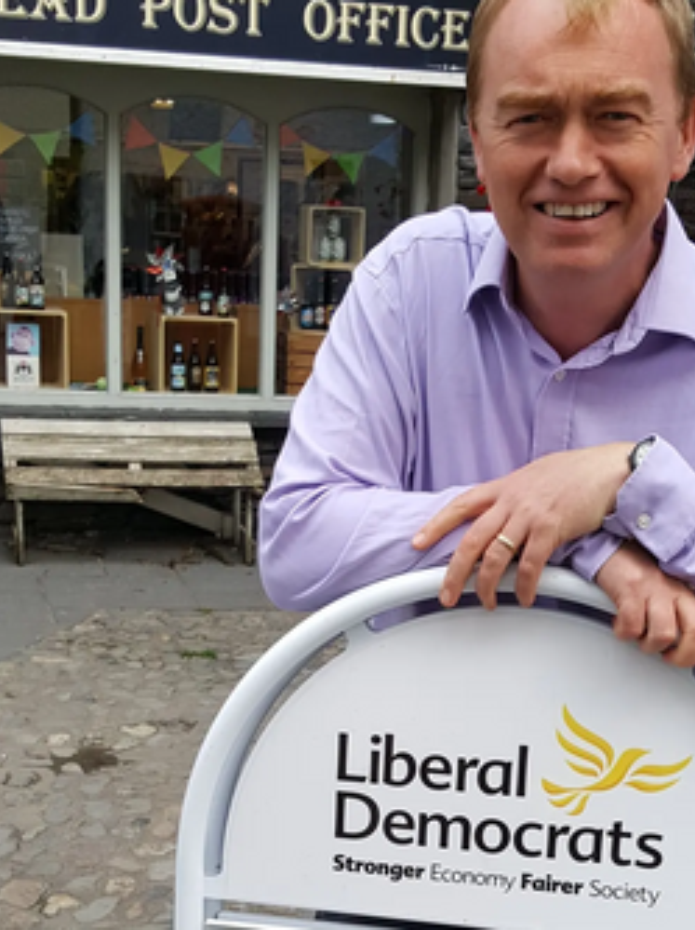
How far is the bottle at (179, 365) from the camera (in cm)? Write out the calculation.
Endpoints: (178, 340), (178, 391)
Actual size ≈ 29.5 cm
Apparent size = 391 - 340 = 51 px
Focal length ≈ 1190 px
Distance = focal length · actual size / apparent size = 1190 · 29.5 / 51 = 688.3 cm
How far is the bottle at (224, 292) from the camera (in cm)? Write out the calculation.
Endpoints: (224, 269), (224, 316)
Actual size ≈ 27.6 cm
Apparent size = 316 - 269 = 47 px
Distance = focal length · actual size / apparent size = 1190 · 27.6 / 47 = 698.8 cm
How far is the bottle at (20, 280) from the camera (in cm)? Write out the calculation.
Endpoints: (20, 259), (20, 306)
Actual size ≈ 26.7 cm
Apparent size = 306 - 259 = 47 px
Distance = focal length · actual size / apparent size = 1190 · 26.7 / 47 = 676.0 cm
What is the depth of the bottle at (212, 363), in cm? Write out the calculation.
Endpoints: (212, 340), (212, 392)
Actual size ≈ 30.3 cm
Apparent size = 392 - 340 = 52 px
Distance = focal length · actual size / apparent size = 1190 · 30.3 / 52 = 693.4 cm
